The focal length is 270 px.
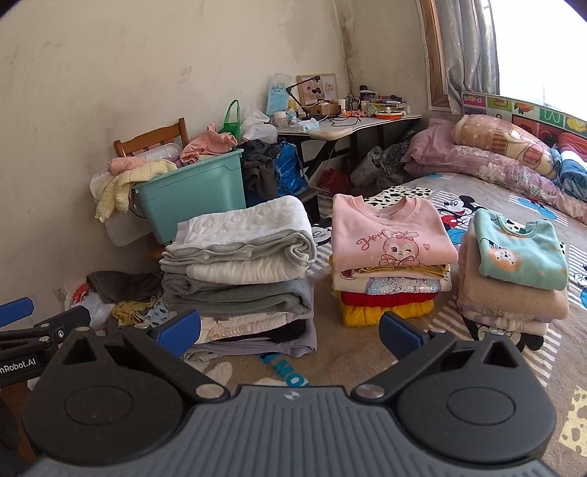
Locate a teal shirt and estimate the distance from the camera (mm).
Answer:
(520,252), 354 mm

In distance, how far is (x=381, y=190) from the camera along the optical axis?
65.68 inches

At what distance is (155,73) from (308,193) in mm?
1083

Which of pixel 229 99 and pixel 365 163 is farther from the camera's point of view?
pixel 365 163

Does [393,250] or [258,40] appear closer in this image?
[393,250]

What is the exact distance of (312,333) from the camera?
49.7 centimetres

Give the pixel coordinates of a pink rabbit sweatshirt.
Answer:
[388,235]

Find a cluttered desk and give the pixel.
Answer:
[349, 124]

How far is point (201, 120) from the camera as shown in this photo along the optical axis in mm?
1392

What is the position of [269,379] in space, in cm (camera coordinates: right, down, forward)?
(-3.7, 23.1, 44.0)

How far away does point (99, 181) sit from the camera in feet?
3.011

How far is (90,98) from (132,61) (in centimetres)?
29.3

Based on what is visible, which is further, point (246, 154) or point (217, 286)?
point (246, 154)

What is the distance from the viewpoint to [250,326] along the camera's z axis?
447 mm

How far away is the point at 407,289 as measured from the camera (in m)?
0.440

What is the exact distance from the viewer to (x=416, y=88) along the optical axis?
4.945 ft

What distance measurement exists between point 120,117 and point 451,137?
1.741 meters

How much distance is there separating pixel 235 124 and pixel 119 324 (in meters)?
1.109

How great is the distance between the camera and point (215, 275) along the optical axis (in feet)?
1.270

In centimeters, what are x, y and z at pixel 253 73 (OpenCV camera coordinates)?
(-22.9, -108.3, 145.1)

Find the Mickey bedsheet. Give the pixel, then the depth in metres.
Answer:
[462,212], 0.816 metres
